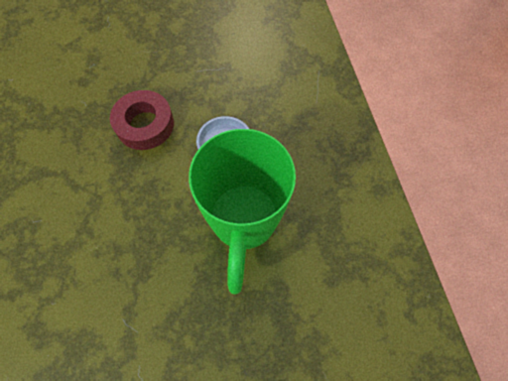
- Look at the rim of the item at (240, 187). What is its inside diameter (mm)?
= 73
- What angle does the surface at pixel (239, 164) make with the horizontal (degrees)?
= 86
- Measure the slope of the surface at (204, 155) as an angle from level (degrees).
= 88
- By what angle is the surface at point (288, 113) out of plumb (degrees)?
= 90
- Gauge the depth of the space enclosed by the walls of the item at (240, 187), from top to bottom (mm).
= 93
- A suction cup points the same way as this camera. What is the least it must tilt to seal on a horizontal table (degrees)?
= 23
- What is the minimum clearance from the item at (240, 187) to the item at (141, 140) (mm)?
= 86
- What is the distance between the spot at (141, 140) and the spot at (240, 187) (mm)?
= 109
